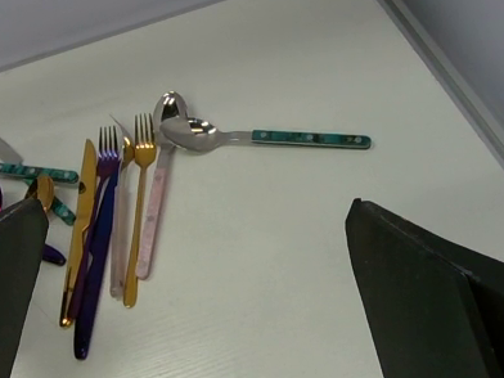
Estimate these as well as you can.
Prompt: Figure out the distance from the fingertips to the purple fork @ (109, 148). In mm, please.
Response: 417

Prompt: Figure out the distance from the fingertips to the spoon @ (194, 135). In mm, please.
Response: 378

